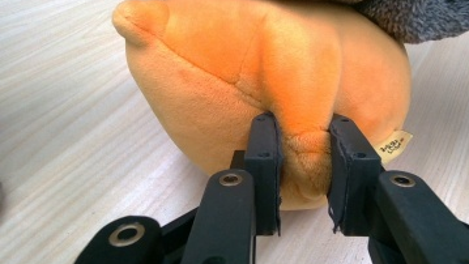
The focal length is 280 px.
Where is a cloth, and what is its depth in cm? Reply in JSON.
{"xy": [426, 1], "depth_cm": 12.5}
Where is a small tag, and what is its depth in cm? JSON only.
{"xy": [389, 149], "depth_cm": 11.5}
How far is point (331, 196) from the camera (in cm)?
8.7
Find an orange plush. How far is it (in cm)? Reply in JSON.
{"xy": [239, 54], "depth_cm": 9.2}
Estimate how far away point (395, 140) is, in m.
0.119
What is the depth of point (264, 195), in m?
0.076
